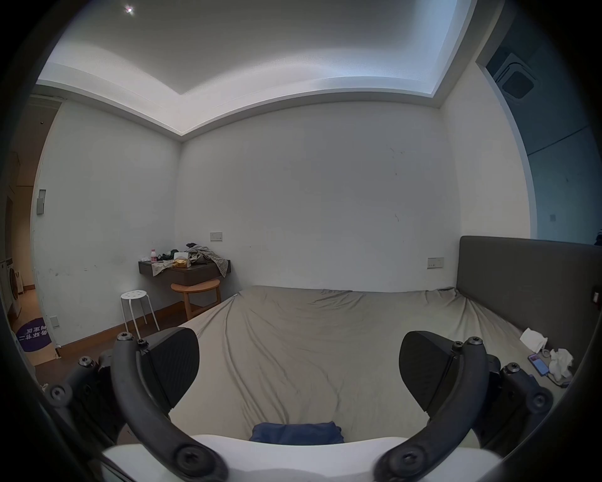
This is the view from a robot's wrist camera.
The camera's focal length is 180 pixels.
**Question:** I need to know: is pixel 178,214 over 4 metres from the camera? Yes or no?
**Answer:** No.

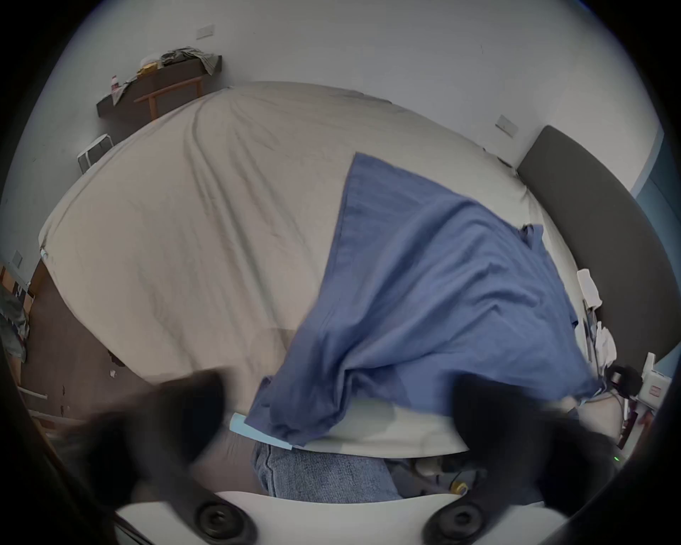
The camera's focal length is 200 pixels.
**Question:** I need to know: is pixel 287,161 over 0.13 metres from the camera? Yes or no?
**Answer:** Yes.

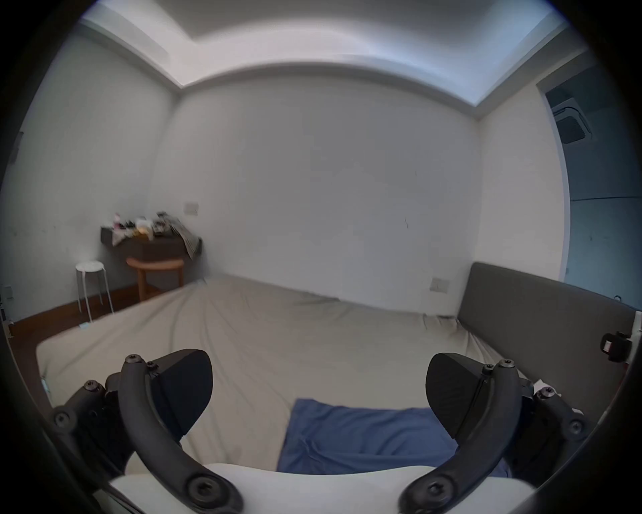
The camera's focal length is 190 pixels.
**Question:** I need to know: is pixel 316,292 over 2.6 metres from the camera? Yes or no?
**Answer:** No.

